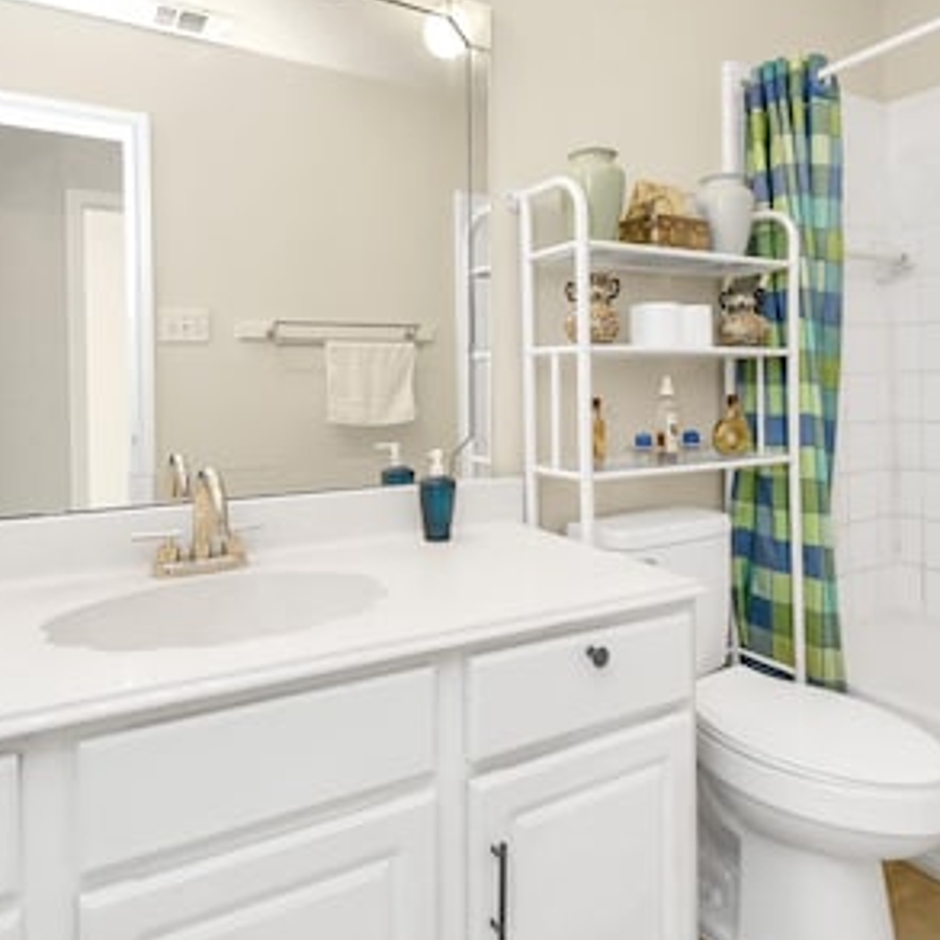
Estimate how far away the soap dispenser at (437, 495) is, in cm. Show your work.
Edges: (435, 447), (440, 542)
True size ≈ 18.5 cm
Size in the image = √((440 − 435)² + (542 − 447)²) = 95 px
Focal length ≈ 750 px
Distance from the camera = focal length × true size / size in the image = 750 × 18.5 / 95 = 146.1 cm
